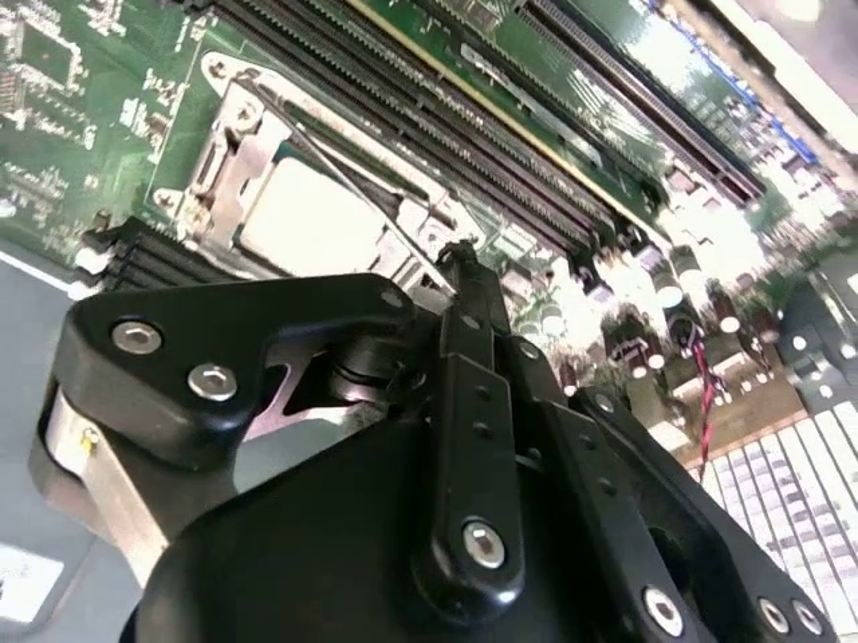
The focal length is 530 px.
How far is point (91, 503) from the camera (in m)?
0.083
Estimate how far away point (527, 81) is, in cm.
14.5
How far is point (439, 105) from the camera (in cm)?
15.4
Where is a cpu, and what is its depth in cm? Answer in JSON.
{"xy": [315, 213], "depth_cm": 17.8}
